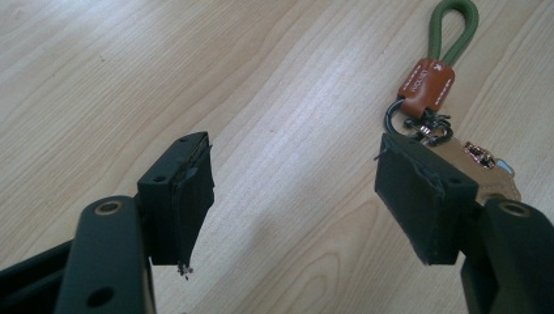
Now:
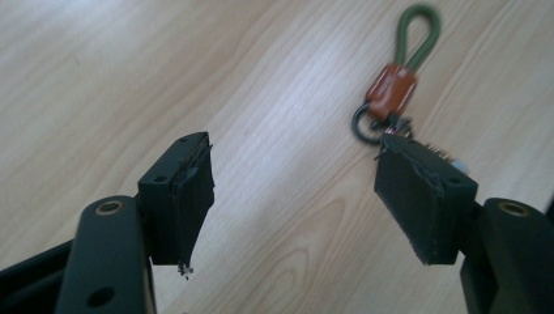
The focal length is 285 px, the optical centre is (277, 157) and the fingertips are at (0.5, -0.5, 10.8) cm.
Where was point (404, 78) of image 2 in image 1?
[440, 73]
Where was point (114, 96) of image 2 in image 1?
[138, 92]
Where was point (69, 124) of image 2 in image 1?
[93, 121]
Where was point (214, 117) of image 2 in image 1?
[239, 113]
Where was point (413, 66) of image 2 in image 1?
[449, 60]
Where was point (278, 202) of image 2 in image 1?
[307, 202]
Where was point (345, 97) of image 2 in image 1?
[377, 93]
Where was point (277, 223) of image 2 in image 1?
[306, 224]
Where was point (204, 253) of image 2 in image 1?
[228, 255]
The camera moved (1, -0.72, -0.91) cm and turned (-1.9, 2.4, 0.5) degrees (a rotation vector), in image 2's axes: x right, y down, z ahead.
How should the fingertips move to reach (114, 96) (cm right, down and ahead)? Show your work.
Same point in image 1: (138, 92)
Lens distortion: small
Without the rotation = (138, 92) rotated by (1.9, -2.4, -0.5) degrees = (121, 82)
Disparity in y = 82 - 96 = -14 px
Pixels from centre = 82 - 157 = -75 px
Depth = (focal length × move down - pixels from centre × move ahead) / disparity = (285 × (-0.72) - (-75) × (-0.91)) / (-14) = (-205.2 - 68.25) / (-14) = -273.45 / (-14) = 19.5 cm
Right of the camera = (x - centre x) × depth / focal length = (114 - 277) × 19.5 / 285 = -11.2 cm
Down from the camera = (y - centre y) × depth / focal length = (96 - 157) × 19.5 / 285 = -4.2 cm
Offset = (right, down, depth) - fingertips = (-11.2, -4.2, 19.5) - (0.5, -0.5, 10.8) = (-11.7, -3.7, 8.7) cm
Between the fingers? no
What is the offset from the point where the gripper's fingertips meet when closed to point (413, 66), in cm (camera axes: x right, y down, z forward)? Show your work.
Same point in image 1: (449, 60)
Lens distortion: small
Without the rotation = (449, 60) rotated by (1.9, -2.4, -0.5) degrees = (434, 50)
Disparity in x = 434 - 413 = 21 px
Pixels from centre = 434 - 277 = 157 px
Depth = (focal length × move right - pixels from centre × move ahead) / disparity = (285 × 1 - 157 × (-0.91)) / 21 = (285 - (-142.87)) / 21 = 427.87 / 21 = 20.4 cm
Right of the camera ≈ 9.9 cm
Down from the camera ≈ -6.6 cm
Offset = (right, down, depth) - fingertips = (9.9, -6.6, 20.4) - (0.5, -0.5, 10.8) = (9.4, -6.1, 9.6) cm
Between the fingers? no
